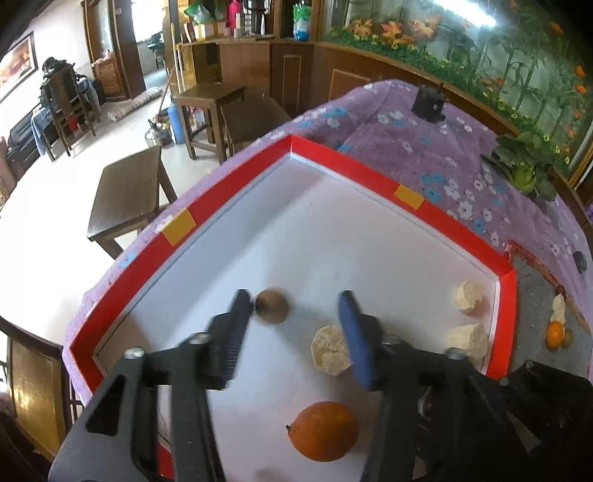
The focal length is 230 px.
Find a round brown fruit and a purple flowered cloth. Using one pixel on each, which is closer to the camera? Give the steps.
Round brown fruit: at (272, 307), depth ≈ 12.7 cm
Purple flowered cloth: at (371, 124), depth ≈ 29.0 cm
Depths: 12.7 < 29.0
Closer: round brown fruit
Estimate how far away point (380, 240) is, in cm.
17.4
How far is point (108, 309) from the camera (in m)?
0.11
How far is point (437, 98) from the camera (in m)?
0.30
